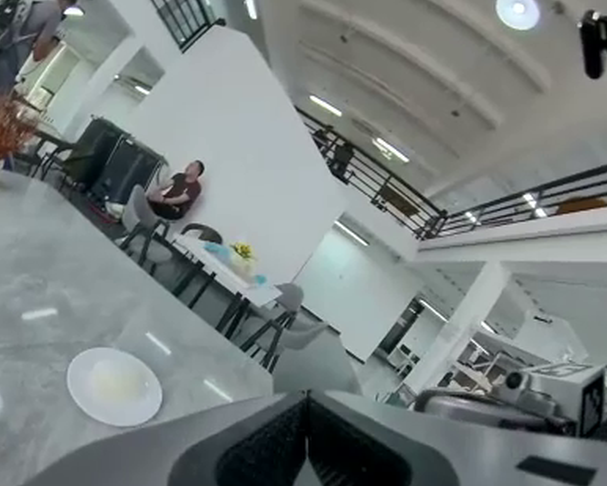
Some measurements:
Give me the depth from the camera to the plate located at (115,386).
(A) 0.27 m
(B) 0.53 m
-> A
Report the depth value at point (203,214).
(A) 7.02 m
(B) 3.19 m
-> B
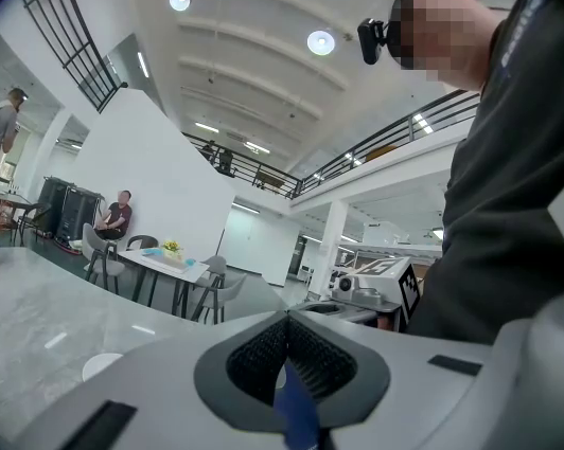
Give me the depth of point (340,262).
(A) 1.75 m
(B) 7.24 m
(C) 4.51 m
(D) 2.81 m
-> D
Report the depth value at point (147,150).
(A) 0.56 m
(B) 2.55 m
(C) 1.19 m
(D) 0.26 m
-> B
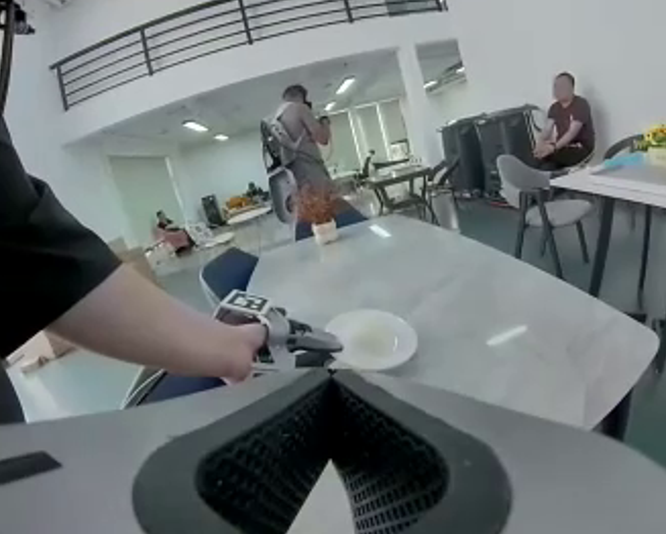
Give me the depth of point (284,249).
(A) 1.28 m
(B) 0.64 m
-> A
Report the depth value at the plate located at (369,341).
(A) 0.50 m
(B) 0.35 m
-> A
